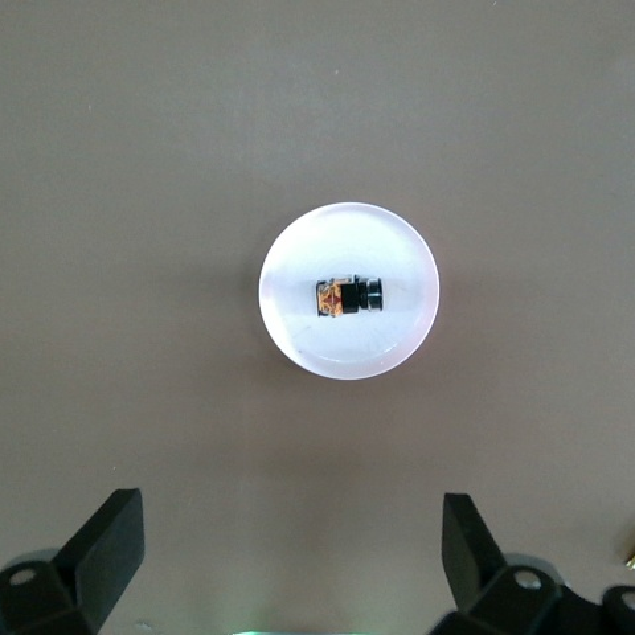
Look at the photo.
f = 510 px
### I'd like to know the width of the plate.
18.6 centimetres

